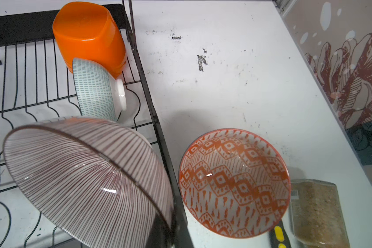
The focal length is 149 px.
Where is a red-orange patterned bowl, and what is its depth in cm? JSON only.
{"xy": [232, 182], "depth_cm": 20.9}
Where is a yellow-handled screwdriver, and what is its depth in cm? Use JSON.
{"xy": [280, 241], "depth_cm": 22.4}
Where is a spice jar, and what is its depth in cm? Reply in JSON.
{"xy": [317, 217], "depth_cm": 21.7}
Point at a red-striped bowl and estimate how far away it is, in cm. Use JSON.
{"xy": [86, 178], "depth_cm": 12.8}
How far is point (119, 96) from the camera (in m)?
0.226
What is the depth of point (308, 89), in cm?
36.2
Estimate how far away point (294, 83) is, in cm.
36.6
